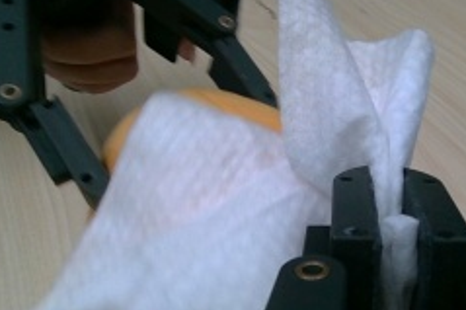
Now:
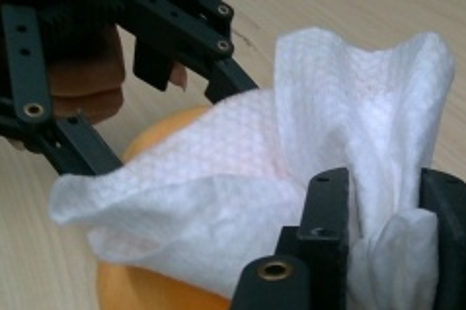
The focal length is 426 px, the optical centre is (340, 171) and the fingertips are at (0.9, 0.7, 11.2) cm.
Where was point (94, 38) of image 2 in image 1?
[104, 2]
